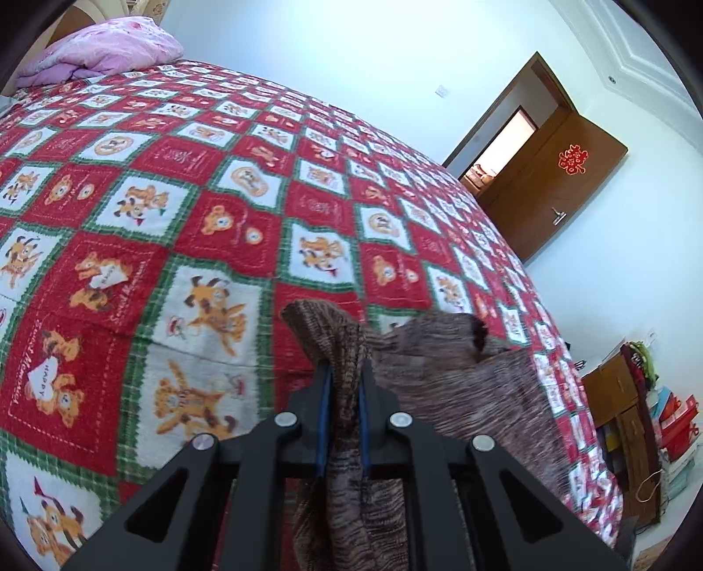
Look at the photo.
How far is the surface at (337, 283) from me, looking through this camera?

25.4 cm

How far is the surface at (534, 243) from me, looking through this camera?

192.5 cm

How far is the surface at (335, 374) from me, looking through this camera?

11.5 cm

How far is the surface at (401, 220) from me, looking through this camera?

40.4 cm

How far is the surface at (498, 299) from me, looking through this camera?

44.1 cm

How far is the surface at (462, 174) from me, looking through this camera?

379.5 cm

